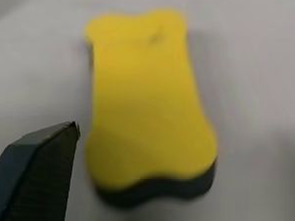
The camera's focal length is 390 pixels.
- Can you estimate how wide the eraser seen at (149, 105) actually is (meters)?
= 0.03
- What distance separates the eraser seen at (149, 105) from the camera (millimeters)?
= 114
